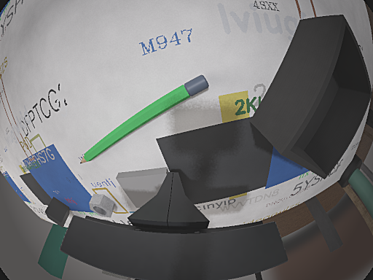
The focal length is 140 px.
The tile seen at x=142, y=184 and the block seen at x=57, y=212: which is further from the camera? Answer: It would be the block.
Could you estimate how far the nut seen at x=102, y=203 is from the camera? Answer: Roughly 14.3 cm from the viewpoint.
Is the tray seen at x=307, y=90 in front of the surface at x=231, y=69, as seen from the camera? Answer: Yes.
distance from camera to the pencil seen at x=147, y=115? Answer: I'd say 9.3 cm.
